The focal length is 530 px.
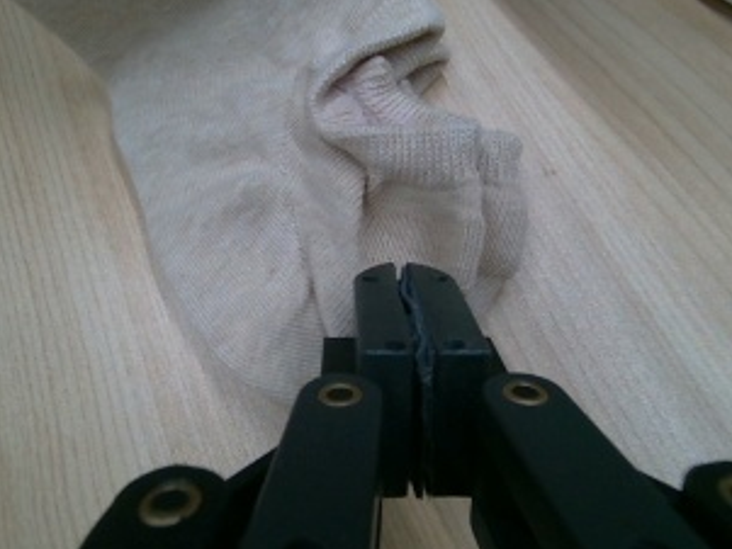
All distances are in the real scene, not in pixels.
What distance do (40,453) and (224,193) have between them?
6.8cm

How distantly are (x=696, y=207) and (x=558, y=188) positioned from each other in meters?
0.031

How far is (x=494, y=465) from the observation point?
0.062 m

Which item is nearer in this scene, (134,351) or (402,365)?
(402,365)

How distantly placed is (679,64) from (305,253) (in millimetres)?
110

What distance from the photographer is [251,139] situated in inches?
4.93

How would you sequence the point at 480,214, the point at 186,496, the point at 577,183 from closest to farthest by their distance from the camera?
the point at 186,496 → the point at 480,214 → the point at 577,183

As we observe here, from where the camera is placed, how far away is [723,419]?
0.106 meters

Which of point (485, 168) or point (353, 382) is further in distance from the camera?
point (485, 168)

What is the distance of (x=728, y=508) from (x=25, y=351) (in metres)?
0.131

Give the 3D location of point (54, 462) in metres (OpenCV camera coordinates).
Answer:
(-0.065, 0.039, 0.109)

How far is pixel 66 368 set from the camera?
0.116 metres

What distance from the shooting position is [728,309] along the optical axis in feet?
0.373

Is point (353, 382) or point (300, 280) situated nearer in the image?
point (353, 382)

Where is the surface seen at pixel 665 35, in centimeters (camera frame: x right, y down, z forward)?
(7.9, -6.4, 14.1)

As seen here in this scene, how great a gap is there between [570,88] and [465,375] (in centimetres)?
10.1

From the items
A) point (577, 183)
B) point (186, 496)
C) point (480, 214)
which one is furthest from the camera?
point (577, 183)

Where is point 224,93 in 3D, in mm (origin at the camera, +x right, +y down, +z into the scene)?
(-36, -46, 134)

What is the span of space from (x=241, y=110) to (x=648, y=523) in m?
0.118

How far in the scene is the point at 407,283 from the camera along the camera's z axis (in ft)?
0.286

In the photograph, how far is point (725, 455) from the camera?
10.3 centimetres

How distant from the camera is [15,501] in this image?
10.6cm

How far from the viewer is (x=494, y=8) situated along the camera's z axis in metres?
0.147
